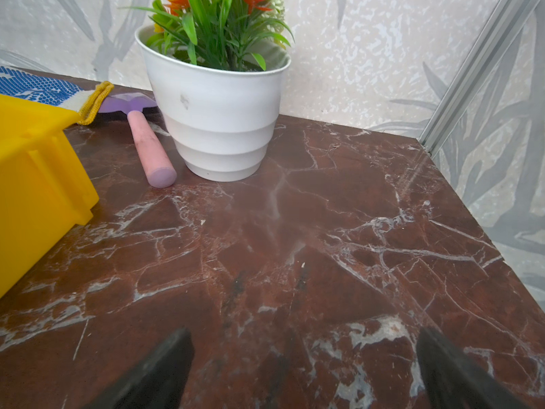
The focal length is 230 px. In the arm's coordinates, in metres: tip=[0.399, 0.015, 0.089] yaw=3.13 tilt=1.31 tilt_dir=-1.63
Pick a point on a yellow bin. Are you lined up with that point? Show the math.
Yellow bin: at (41, 196)
Where the gripper would land, going straight down: (283, 387)
Gap right in the image ≈ -0.182 m
Gap up in the image ≈ 0.085 m
Image right, in the arm's axes = (cos(yaw), sin(yaw)) = (cos(3.13), sin(3.13)) = (-1.000, 0.012)
Image up, in the arm's axes = (-sin(yaw), cos(yaw)) = (-0.012, -1.000)
Move = gap right · image right + gap up · image up = -0.182 · (-1.000, 0.012) + 0.085 · (-0.012, -1.000) = (0.181, -0.087) m
Target = tip + move = (0.399, 0.015) + (0.181, -0.087) = (0.580, -0.072) m
Distance to move = √(0.181² + (-0.087)²) = 0.201 m
Lined up (within 0.02 m)? 0.201 ≥ 0.02, so no
